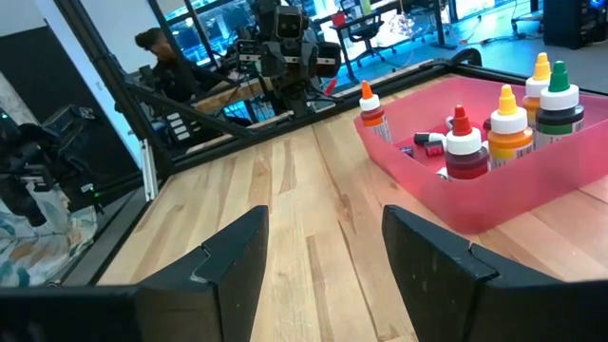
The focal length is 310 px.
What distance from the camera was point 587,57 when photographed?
7.565 ft

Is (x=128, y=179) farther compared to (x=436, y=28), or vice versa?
(x=436, y=28)

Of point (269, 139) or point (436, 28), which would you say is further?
point (436, 28)

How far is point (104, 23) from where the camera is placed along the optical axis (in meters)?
3.193

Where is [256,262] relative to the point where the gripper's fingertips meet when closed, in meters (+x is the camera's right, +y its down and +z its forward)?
(-0.024, 0.007, -0.024)

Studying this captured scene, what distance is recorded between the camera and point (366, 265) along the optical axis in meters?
0.305

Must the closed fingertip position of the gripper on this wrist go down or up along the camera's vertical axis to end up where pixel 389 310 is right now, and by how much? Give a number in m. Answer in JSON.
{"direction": "down", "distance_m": 0.096}

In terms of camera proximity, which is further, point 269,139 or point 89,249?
point 89,249

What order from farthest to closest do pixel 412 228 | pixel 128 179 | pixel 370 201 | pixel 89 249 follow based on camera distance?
pixel 89 249 > pixel 128 179 > pixel 370 201 > pixel 412 228

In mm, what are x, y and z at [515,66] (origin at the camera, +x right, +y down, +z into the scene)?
(1835, -916, 2652)

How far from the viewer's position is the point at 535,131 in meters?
0.303

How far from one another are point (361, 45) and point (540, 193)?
380.5 centimetres

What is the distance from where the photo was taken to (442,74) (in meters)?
0.724

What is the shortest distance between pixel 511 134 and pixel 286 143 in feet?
1.546

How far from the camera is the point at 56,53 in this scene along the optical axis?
3.209 metres

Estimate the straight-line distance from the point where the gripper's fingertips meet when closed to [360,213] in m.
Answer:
0.281

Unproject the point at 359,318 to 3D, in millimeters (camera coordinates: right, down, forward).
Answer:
(47, 123, 258)

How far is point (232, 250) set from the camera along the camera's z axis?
0.235ft

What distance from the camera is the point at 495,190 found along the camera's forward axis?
265mm

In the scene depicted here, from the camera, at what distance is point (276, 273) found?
0.341 metres

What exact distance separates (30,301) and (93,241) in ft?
12.004

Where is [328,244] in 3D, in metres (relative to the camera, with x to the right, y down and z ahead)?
(0.028, 0.083, 0.353)

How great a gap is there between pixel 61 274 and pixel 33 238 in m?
0.362

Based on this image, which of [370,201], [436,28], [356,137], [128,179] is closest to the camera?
[370,201]

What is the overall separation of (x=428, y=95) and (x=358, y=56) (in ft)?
11.851

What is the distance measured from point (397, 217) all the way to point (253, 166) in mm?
552

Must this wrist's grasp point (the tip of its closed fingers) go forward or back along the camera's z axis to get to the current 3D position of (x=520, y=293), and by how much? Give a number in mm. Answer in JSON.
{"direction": "back", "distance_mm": 54}
